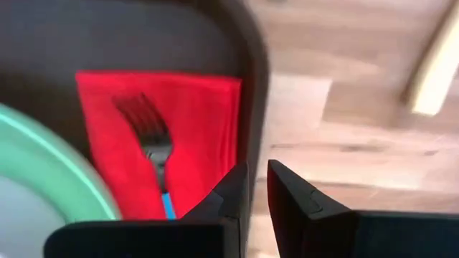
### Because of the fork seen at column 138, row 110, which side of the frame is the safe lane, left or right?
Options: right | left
right

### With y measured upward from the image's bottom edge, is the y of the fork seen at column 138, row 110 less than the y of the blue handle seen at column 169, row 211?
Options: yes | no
no

